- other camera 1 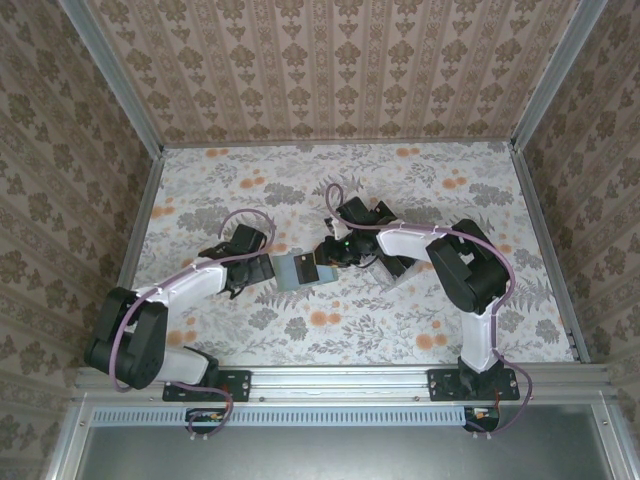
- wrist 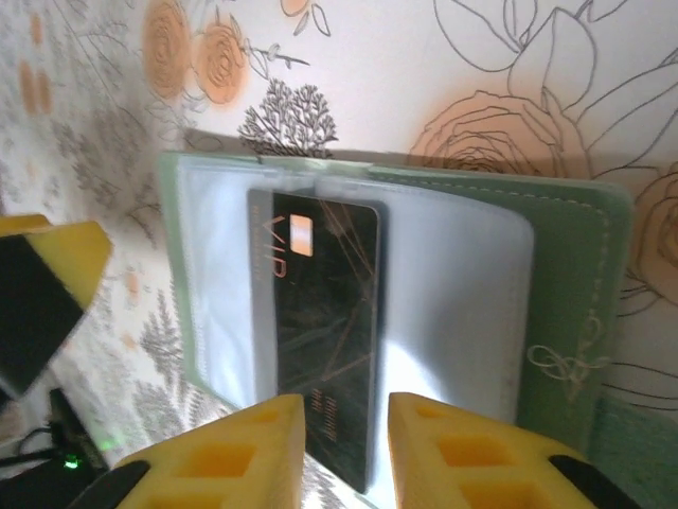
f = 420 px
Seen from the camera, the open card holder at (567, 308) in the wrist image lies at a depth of 8.1cm.
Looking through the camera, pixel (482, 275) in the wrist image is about 8.9cm away.
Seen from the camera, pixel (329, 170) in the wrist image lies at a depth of 11.6cm.
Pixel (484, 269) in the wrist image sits 8.8cm from the camera.
